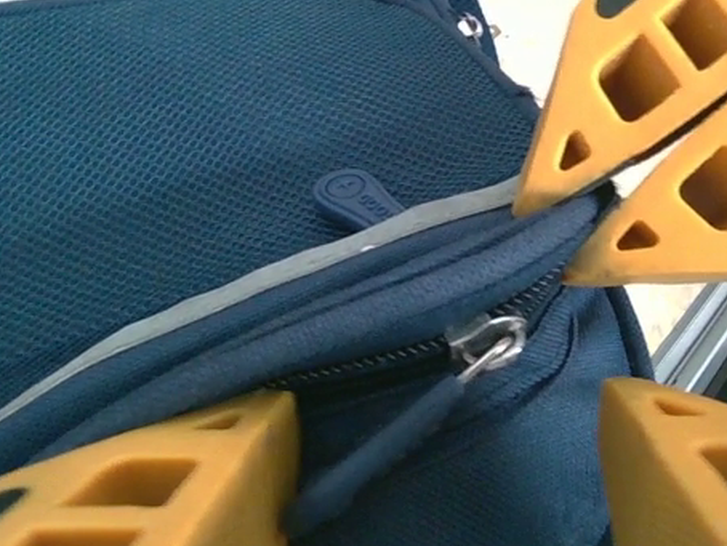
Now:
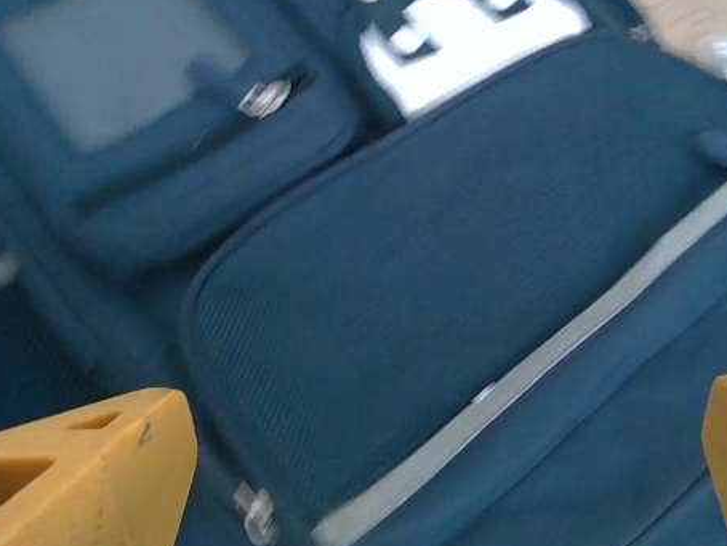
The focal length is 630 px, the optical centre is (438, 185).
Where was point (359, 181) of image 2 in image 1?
out of view
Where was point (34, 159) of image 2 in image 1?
out of view
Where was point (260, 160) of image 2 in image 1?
out of view
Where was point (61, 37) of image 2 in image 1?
out of view
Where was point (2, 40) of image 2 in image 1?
out of view
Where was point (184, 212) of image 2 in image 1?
out of view
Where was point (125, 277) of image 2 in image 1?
out of view
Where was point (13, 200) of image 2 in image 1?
out of view
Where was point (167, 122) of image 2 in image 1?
out of view
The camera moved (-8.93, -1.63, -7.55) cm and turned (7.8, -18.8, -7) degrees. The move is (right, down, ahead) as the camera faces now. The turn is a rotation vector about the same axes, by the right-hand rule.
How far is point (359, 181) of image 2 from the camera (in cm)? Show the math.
Match in image 1: out of view, so can't triangulate
Depth by eye ~ 24.4 cm
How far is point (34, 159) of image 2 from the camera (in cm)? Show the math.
Match in image 1: out of view, so can't triangulate
Depth by eye ~ 24.4 cm
